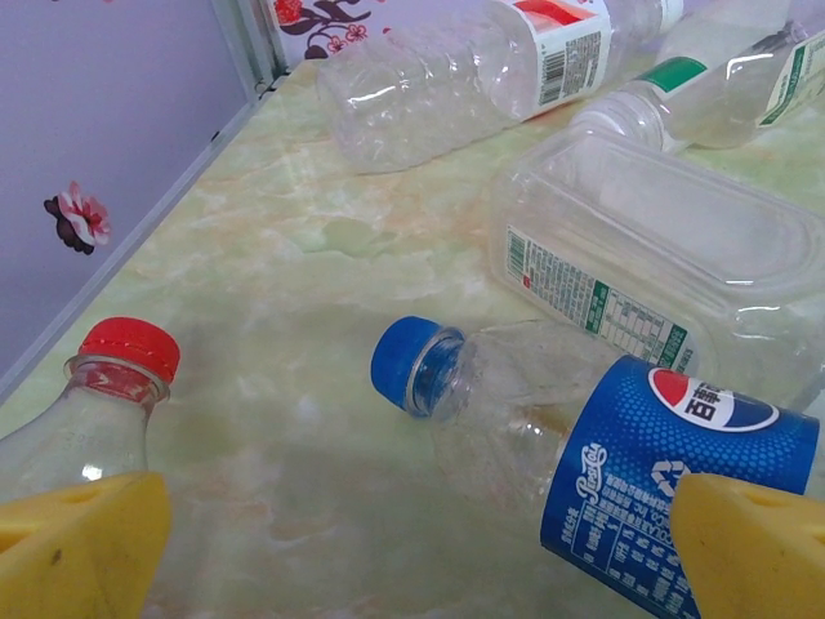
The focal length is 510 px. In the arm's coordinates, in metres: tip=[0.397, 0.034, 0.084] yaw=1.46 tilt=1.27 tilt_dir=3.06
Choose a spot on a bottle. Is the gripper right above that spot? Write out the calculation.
Bottle: at (562, 432)
Spot straight below the gripper: (443, 578)
Gap right in the picture ≈ 0.030 m
Gap up in the picture ≈ 0.015 m
Picture right, in the arm's axes = (cos(yaw), sin(yaw)) = (cos(1.46), sin(1.46)) = (0.111, 0.994)
Picture up, in the arm's axes = (-sin(yaw), cos(yaw)) = (-0.994, 0.111)
Move = gap right × picture right + gap up × picture up = 0.030 × (0.111, 0.994) + 0.015 × (-0.994, 0.111) = (-0.012, 0.031) m
Goal = tip + move = (0.397, 0.034) + (-0.012, 0.031) = (0.385, 0.065) m
Length of the move = √((-0.012)² + 0.031²) = 0.033 m
Lined up (within 0.02 m)? 0.033 ≥ 0.02, so no
